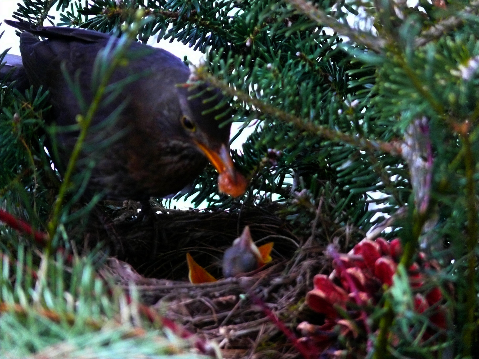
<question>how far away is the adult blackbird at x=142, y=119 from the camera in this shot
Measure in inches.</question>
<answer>approximately 18.1 inches</answer>
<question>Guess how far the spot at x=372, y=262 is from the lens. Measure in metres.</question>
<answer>approximately 0.307 metres</answer>
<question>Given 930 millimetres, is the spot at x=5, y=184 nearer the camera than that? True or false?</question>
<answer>true</answer>
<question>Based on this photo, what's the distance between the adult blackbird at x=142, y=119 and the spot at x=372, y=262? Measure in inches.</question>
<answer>approximately 7.5 inches</answer>
